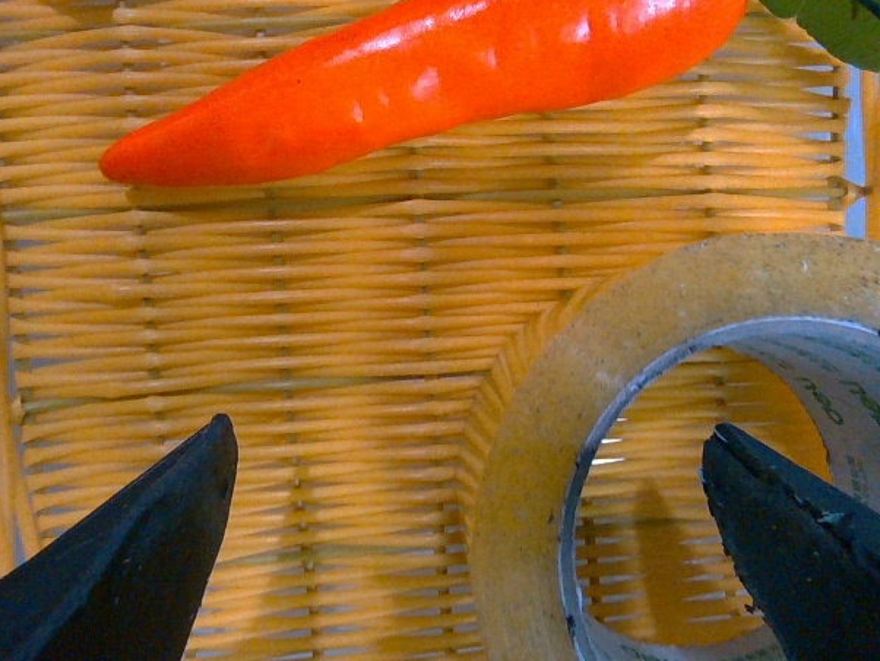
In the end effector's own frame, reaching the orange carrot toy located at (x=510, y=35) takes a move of 11 mm to the right, 60 mm up and 49 mm forward.
